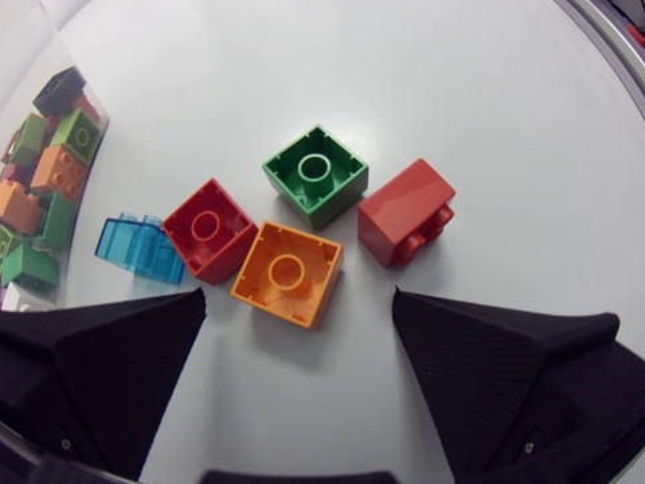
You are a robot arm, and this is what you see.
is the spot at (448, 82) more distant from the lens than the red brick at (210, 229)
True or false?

true

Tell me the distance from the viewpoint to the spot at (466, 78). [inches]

6.2 in from the camera.

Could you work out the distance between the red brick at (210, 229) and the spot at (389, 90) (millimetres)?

Roughly 124 mm.

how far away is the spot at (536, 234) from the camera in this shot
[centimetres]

It's about 12.2 cm away.

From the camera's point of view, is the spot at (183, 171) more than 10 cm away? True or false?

true

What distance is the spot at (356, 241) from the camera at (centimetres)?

The camera is 13.1 cm from the spot at (356, 241).

